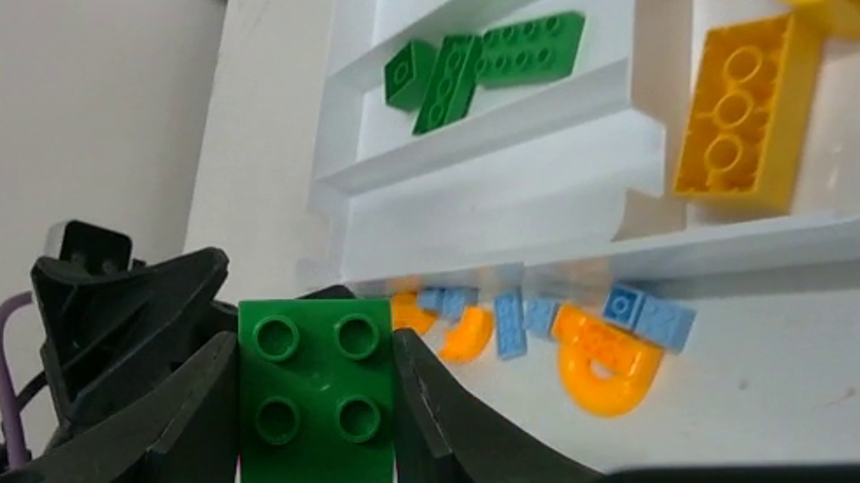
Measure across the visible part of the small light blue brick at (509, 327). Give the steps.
Physical span ≈ 3.3 cm
Opposite edges: (505, 292), (513, 358)
Apparent span = sqrt((513 - 505)^2 + (358 - 292)^2) = 66 px
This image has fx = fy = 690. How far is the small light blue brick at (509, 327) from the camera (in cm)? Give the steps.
Depth = focal length * physical span / apparent span = 690 * 3.3 / 66 = 34.5 cm
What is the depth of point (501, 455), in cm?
8.0
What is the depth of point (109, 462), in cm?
7.9
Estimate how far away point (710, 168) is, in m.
0.242
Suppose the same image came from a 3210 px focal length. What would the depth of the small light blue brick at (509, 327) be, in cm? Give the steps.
Depth = focal length * physical span / apparent span = 3210 * 3.3 / 66 = 160.5 cm
